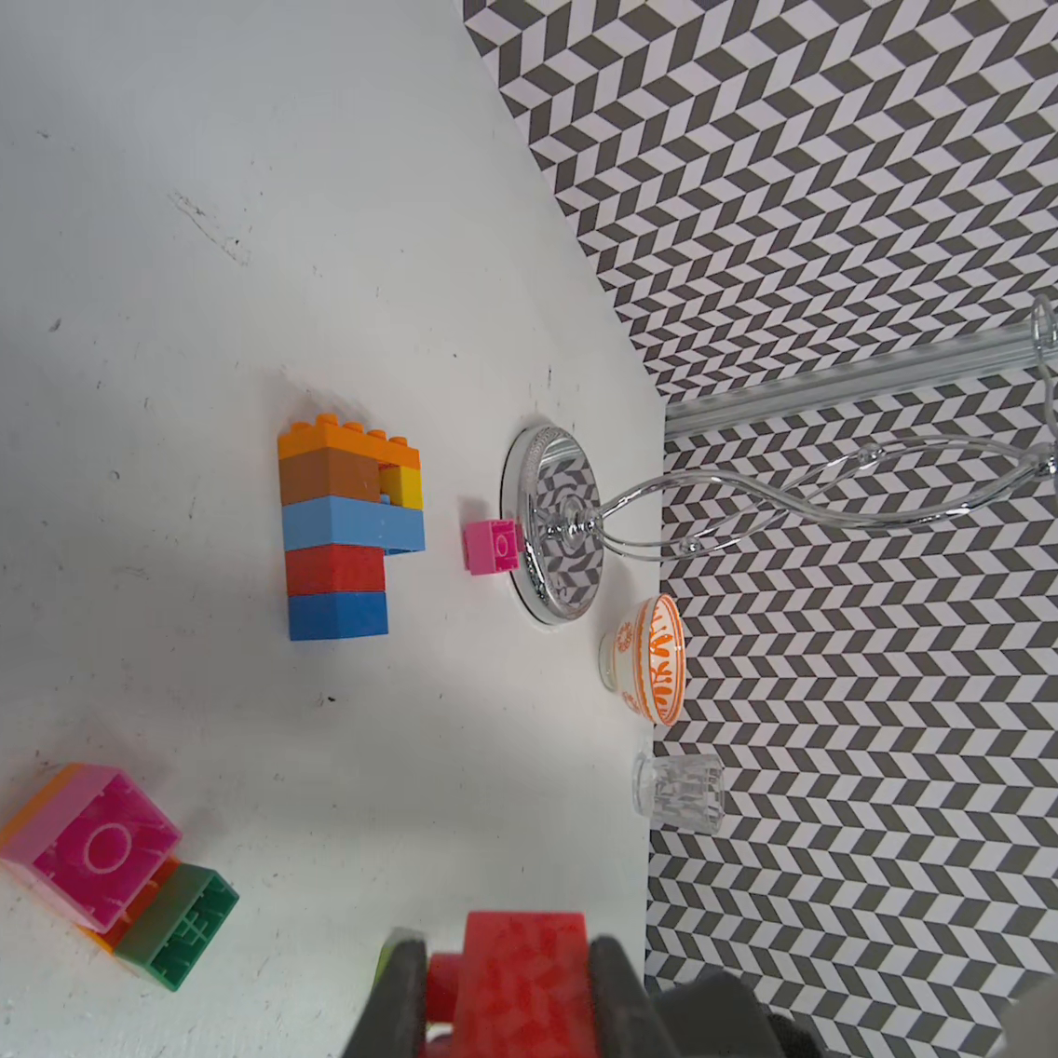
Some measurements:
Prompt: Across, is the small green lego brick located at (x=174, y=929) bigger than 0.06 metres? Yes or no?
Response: no

